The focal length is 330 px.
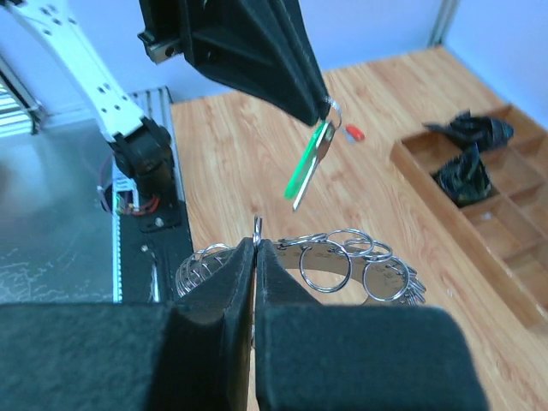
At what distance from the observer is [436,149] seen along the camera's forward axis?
2.084ft

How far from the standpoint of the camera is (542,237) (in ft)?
1.573

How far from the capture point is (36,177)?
2.154 ft

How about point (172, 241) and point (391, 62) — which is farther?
point (391, 62)

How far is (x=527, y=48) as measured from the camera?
672 mm

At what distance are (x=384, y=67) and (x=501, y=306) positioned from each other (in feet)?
1.957

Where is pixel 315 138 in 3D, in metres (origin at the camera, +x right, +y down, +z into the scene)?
(0.023, -0.034, 0.175)

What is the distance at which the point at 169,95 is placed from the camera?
0.814 metres

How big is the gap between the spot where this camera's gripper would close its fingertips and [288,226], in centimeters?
41.8

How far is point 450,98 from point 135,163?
26.46 inches

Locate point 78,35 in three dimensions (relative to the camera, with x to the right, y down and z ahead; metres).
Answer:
(-0.257, -0.223, 0.438)

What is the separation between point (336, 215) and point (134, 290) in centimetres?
34.6

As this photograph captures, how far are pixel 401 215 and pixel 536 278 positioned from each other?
209 mm

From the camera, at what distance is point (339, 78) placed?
2.614ft

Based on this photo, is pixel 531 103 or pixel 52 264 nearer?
pixel 52 264

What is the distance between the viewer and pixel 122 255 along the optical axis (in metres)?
0.544

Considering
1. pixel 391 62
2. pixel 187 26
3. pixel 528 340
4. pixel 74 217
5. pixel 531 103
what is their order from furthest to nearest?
pixel 391 62, pixel 531 103, pixel 74 217, pixel 528 340, pixel 187 26

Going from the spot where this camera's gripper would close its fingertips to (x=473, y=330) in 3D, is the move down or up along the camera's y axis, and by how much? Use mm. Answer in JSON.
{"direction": "down", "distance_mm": 155}

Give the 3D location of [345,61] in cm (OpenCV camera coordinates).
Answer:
(19.6, -37.5, 87.6)

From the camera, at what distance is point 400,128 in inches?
27.04

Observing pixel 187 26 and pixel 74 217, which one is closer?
pixel 187 26

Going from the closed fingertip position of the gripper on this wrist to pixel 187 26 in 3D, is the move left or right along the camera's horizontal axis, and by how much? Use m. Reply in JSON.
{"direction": "left", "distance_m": 0.037}

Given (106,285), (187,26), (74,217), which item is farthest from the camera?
(74,217)

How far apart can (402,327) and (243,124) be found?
0.713 metres

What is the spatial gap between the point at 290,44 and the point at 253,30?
0.76 inches

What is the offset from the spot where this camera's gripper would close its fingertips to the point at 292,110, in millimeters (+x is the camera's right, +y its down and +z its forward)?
(18, -69, 29)

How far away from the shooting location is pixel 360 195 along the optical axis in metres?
0.594
